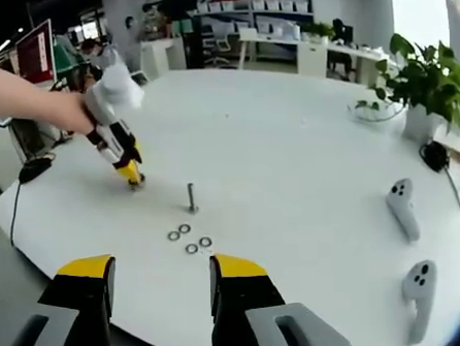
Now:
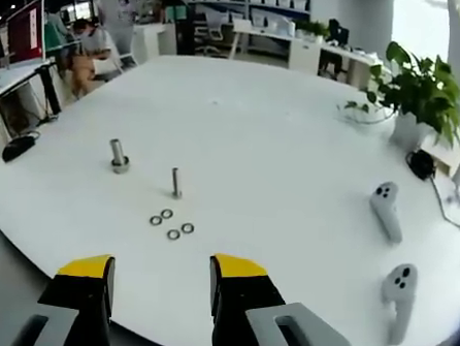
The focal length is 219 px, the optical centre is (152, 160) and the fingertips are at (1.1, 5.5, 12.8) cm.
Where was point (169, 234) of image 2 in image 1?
[187, 248]
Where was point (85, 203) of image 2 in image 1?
[102, 222]
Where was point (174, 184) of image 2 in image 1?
[190, 199]
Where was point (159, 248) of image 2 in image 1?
[176, 263]
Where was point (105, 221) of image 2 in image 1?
[123, 238]
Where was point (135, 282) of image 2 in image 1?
[153, 297]
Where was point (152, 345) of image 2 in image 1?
out of view
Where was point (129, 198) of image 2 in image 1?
[146, 215]
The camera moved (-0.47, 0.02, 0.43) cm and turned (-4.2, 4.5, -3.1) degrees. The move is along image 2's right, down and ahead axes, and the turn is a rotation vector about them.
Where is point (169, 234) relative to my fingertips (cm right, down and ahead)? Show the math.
In image 1: (187, 248)
Lens distortion: small
Without the rotation = (187, 248) rotated by (4.2, -4.5, 3.1) degrees = (165, 230)
Parallax in x = 165 - 169 = -4 px, too small to triangulate
Depth by eye ≈ 29.9 cm
Right of the camera ≈ 2.4 cm
Down from the camera ≈ 10.5 cm
Offset = (right, down, depth) - fingertips = (2.4, 10.5, 29.9) - (1.1, 5.5, 12.8) = (1.3, 5.0, 17.1) cm
Between the fingers? no
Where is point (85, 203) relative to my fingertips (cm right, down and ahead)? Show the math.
In image 1: (102, 222)
Lens distortion: small
Without the rotation = (102, 222) rotated by (4.2, -4.5, 3.1) degrees = (82, 203)
Parallax in x = 82 - 85 = -3 px, too small to triangulate
Depth by eye ≈ 36.3 cm
Right of the camera ≈ -11.8 cm
Down from the camera ≈ 7.5 cm
Offset = (right, down, depth) - fingertips = (-11.8, 7.5, 36.3) - (1.1, 5.5, 12.8) = (-12.9, 2.0, 23.5) cm
Between the fingers? no
